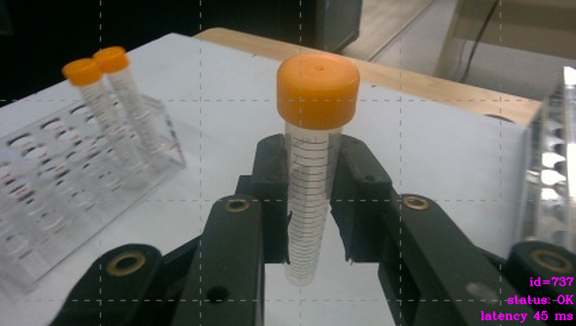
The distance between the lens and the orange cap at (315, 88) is 6.2 centimeters.
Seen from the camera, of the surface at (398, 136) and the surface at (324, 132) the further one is the surface at (398, 136).
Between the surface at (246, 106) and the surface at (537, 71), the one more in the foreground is the surface at (246, 106).
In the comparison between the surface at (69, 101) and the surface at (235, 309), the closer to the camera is the surface at (235, 309).
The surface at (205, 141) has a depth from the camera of 32.3 centimeters.
